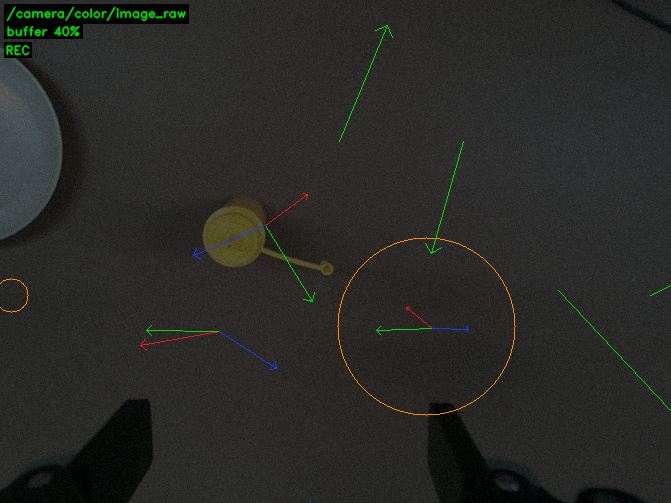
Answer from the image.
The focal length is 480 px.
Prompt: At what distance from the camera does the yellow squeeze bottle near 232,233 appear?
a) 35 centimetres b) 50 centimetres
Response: a)

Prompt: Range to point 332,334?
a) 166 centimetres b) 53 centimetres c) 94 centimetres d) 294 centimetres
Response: b)

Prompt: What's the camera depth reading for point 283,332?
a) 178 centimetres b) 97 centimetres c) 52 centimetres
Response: c)

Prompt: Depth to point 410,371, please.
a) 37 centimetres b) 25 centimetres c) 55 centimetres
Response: c)

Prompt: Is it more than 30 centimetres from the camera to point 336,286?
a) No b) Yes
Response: b)

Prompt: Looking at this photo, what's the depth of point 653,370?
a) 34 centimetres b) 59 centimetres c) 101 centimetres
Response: b)

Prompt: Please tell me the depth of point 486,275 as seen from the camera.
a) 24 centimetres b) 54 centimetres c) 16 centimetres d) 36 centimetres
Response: b)

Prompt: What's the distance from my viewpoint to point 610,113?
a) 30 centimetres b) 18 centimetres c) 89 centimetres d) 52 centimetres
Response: d)

